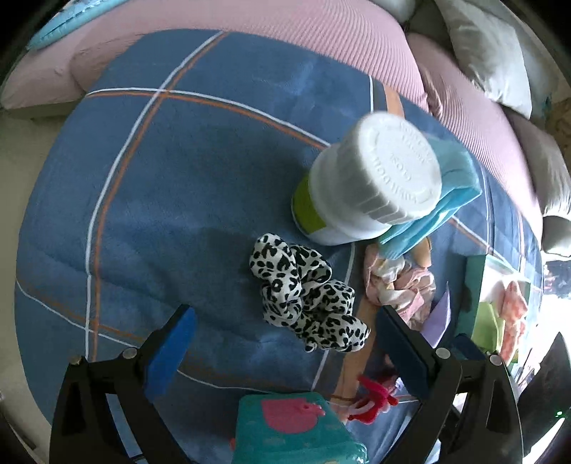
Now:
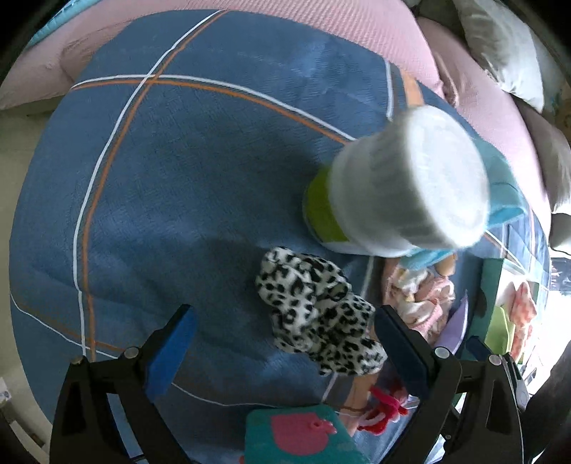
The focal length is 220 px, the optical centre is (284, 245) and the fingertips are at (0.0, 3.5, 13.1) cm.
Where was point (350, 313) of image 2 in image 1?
[332, 293]
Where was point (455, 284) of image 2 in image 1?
[436, 276]
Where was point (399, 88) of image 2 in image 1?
[381, 102]
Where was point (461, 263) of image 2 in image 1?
[443, 259]
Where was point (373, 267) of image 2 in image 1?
[355, 258]
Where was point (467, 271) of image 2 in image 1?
[450, 267]
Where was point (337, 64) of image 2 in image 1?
[324, 82]
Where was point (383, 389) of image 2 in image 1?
[372, 379]
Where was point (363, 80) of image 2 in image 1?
[348, 95]
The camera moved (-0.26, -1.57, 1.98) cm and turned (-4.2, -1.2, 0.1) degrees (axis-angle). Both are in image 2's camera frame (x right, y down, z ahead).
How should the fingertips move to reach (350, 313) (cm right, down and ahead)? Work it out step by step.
Same point in image 1: (332, 293)
Lens distortion: small
Without the rotation = (332, 293) rotated by (4.2, 1.2, -0.1) degrees = (336, 276)
Shift in y = 276 − 313 = -37 px
Pixels from centre = 276 − 245 = 31 px
Depth = (focal length × move down − pixels from centre × move ahead) ÷ shift = (220 × (-1.57) − 31 × 1.98) ÷ (-37) = (-345.4 − 61.38) ÷ (-37) = -406.78 ÷ (-37) = 11.0 cm
Right of the camera ≈ 3.6 cm
Down from the camera ≈ 3.7 cm
Offset = (right, down, depth) − fingertips = (3.6, 3.7, 11.0) − (0.0, 3.5, 13.1) = (3.6, 0.2, -2.1) cm
Would the fingertips close on that exact spot? maybe
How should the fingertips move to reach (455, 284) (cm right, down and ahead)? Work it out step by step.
Same point in image 1: (436, 276)
Lens distortion: too large to triangulate
Depth ≈ 15.6 cm
Right of the camera ≈ 15.9 cm
Down from the camera ≈ 3.6 cm
Offset = (right, down, depth) − fingertips = (15.9, 3.6, 15.6) − (0.0, 3.5, 13.1) = (15.9, 0.1, 2.5) cm
Would the fingertips close on that exact spot? no
